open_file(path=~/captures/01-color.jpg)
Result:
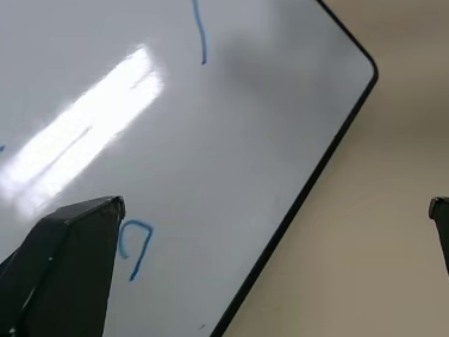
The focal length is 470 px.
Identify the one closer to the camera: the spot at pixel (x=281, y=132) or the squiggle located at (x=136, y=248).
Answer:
the squiggle located at (x=136, y=248)
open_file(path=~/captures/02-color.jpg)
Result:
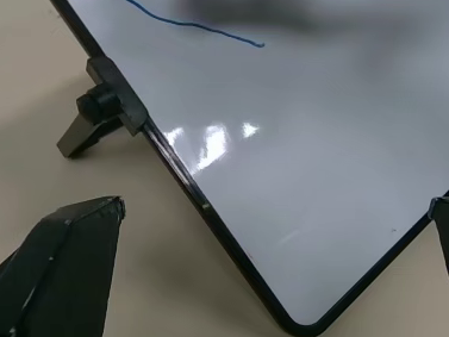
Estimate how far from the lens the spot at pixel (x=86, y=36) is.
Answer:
18.3 centimetres
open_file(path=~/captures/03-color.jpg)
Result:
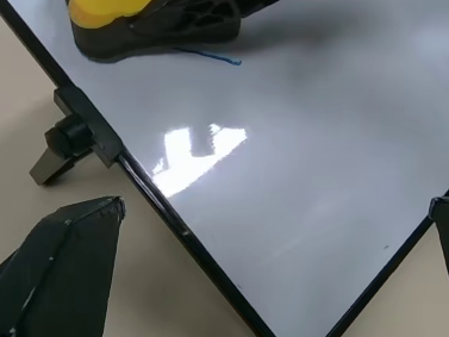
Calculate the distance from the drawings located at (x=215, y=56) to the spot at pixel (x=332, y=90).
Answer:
5.5 centimetres
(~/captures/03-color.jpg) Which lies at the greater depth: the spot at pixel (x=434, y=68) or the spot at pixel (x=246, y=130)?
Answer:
the spot at pixel (x=434, y=68)
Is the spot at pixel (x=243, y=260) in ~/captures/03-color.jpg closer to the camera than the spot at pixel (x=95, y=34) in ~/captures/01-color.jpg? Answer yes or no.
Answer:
yes
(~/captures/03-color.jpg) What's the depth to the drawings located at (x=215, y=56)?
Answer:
19.5 centimetres
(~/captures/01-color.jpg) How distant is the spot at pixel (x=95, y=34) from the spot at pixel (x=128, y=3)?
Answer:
2.7 centimetres
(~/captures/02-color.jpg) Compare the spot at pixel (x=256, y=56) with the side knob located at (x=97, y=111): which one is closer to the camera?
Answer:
the side knob located at (x=97, y=111)
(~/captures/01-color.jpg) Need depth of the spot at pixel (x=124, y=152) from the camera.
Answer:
20.8 centimetres
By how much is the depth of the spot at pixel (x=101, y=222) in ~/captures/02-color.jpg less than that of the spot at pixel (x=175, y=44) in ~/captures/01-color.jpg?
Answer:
14.9 centimetres
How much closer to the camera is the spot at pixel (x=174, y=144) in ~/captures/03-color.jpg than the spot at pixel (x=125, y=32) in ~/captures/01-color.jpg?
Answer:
5.3 centimetres
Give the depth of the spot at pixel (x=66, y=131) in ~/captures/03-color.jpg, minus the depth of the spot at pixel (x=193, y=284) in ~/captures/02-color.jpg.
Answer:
-3.9 centimetres
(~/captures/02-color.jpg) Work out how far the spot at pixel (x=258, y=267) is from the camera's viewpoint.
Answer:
17.8 centimetres
